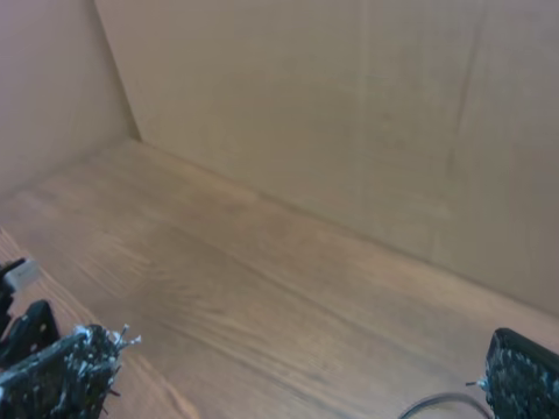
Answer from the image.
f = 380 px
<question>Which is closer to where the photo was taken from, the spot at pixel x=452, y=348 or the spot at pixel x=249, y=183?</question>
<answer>spot at pixel x=452, y=348</answer>
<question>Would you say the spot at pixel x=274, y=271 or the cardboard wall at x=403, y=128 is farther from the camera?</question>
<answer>spot at pixel x=274, y=271</answer>
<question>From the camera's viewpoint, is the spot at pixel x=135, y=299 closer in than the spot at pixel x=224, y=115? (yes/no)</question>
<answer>yes</answer>
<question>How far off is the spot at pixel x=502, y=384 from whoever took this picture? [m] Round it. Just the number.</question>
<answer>0.09</answer>
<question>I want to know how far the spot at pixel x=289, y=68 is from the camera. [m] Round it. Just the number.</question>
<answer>0.59</answer>
